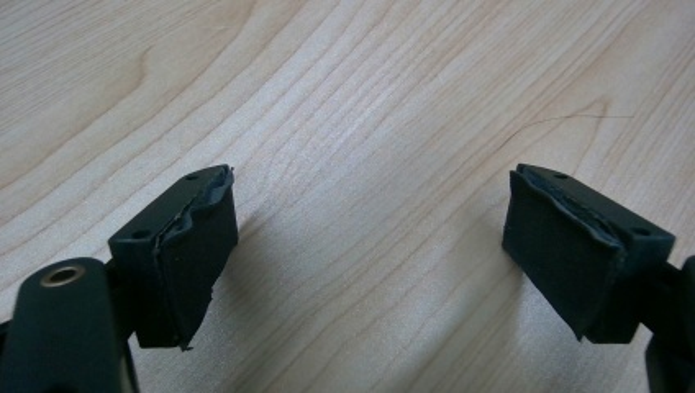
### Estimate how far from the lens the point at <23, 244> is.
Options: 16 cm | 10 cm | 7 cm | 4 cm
10 cm

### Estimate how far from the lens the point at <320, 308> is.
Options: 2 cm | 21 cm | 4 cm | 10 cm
10 cm

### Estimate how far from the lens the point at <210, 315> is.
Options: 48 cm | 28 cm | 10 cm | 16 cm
10 cm

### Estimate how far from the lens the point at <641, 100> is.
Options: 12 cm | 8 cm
12 cm

